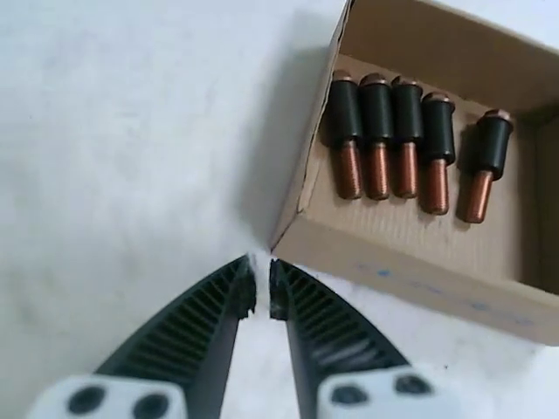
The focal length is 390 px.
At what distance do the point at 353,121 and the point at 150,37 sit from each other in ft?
0.43

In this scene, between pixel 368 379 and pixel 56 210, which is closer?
pixel 368 379

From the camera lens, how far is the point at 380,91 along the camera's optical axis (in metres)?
0.23

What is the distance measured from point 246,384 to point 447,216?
0.15 metres

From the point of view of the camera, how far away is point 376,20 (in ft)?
0.76

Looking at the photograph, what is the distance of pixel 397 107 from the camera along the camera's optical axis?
0.23 meters

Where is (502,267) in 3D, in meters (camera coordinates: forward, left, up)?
(0.229, -0.125, -0.034)

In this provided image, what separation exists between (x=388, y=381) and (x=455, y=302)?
135 mm

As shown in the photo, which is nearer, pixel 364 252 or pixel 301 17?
pixel 364 252

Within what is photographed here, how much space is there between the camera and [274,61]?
25.0cm

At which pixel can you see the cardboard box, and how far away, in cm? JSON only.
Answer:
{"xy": [393, 263], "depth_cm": 17.6}

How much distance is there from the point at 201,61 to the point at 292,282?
0.554 ft

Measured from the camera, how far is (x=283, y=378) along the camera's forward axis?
177 millimetres

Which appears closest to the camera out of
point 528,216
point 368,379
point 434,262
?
point 368,379

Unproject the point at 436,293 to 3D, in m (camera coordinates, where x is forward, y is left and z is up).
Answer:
(0.193, -0.073, -0.041)

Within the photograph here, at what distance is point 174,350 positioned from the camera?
0.298ft

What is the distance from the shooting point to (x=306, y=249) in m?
0.19

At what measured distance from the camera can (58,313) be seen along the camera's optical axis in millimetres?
170
